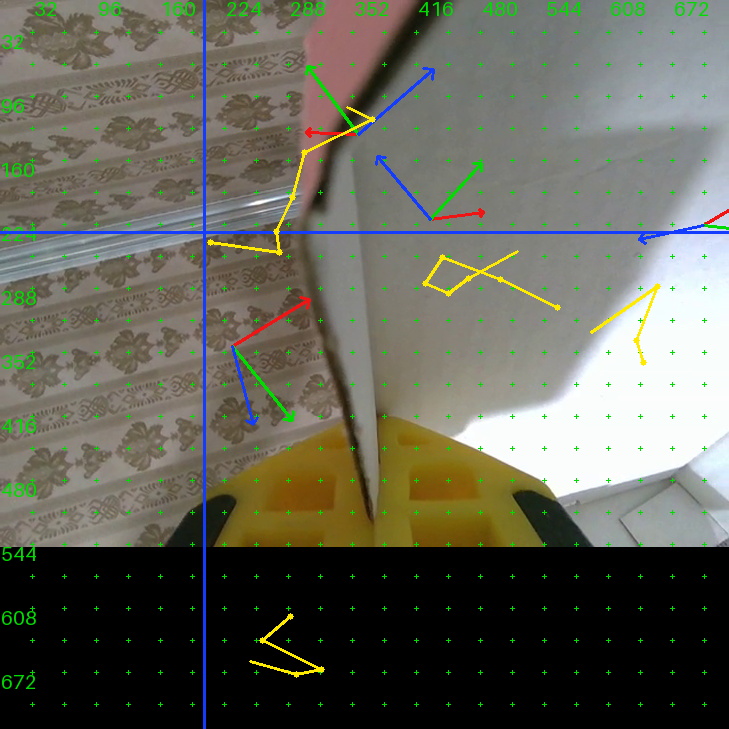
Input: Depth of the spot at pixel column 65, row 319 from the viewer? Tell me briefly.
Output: 27.1 inches.
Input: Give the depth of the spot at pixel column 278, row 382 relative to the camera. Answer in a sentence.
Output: Its depth is about 27.0 inches.
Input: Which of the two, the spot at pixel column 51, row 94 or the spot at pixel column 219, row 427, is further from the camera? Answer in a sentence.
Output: The spot at pixel column 219, row 427, it's more distant.
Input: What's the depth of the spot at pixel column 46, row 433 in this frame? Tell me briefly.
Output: 25.2 inches.
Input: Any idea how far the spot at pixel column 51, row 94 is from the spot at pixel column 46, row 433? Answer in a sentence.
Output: The distance is about 19.1 inches.
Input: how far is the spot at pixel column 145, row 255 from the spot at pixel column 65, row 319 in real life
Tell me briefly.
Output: Around 6.0 inches, point to point.
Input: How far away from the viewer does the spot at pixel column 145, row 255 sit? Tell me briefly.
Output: Around 28.6 inches.
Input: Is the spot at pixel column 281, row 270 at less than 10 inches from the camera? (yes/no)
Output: no
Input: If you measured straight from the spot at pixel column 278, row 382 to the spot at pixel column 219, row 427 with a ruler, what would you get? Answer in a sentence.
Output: It comes to 4.2 inches.
